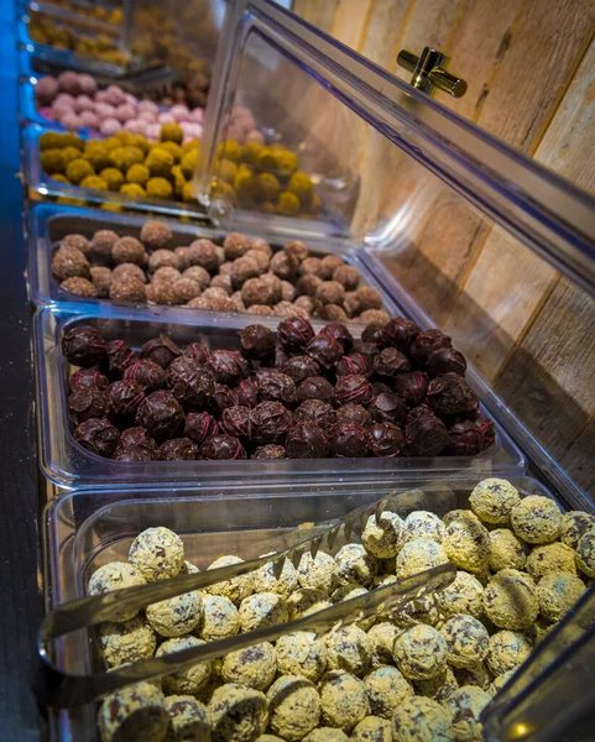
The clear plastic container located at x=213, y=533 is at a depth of 528 mm.
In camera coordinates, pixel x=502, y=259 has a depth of 713 mm.
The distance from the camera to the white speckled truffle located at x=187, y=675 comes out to 436 mm.
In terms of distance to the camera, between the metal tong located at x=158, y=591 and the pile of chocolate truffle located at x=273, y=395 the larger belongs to the pile of chocolate truffle.
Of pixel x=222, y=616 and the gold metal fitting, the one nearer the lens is pixel x=222, y=616.
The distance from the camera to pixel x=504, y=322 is 704 mm.
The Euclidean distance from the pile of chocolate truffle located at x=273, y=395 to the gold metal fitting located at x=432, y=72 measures 239 mm.
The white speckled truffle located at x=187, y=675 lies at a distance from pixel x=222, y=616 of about 41 mm.
